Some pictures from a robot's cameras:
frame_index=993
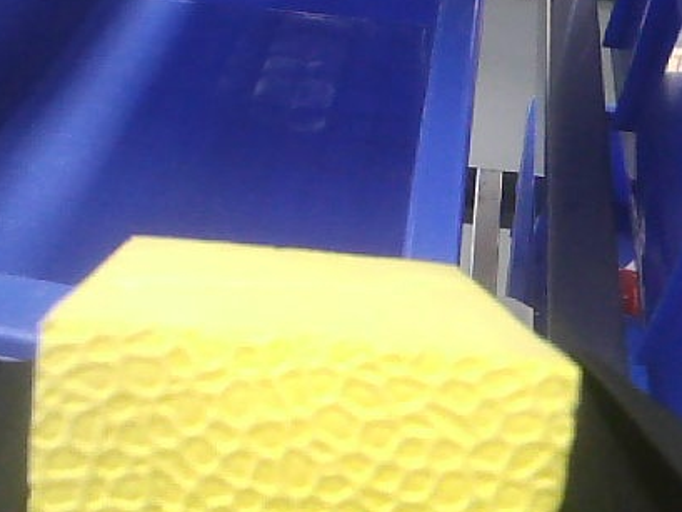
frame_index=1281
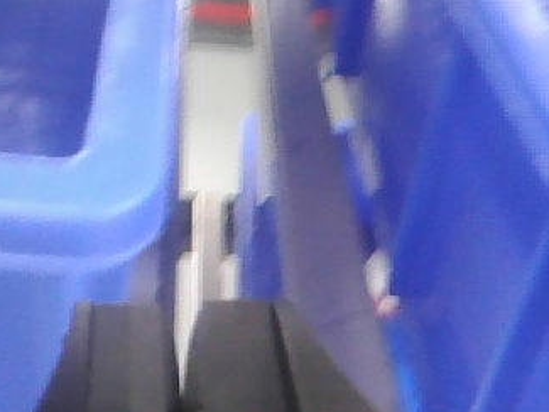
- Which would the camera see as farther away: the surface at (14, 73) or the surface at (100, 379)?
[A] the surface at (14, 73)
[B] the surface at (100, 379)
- [A]
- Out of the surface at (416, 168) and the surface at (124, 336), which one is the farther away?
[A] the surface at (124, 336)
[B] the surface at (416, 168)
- [B]
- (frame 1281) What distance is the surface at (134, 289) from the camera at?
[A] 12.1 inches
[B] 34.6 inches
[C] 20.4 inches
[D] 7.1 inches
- [D]
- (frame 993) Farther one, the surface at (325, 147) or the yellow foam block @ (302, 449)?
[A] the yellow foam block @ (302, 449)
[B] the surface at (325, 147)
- [B]
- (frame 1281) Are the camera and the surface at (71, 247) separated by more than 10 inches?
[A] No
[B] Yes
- [A]
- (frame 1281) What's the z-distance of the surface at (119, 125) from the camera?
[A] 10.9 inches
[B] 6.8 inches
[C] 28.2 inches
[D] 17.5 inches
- [B]
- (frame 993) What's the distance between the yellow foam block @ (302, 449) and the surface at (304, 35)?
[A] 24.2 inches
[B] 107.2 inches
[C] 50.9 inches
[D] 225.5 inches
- [A]
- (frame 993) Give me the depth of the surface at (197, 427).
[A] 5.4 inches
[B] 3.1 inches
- [B]
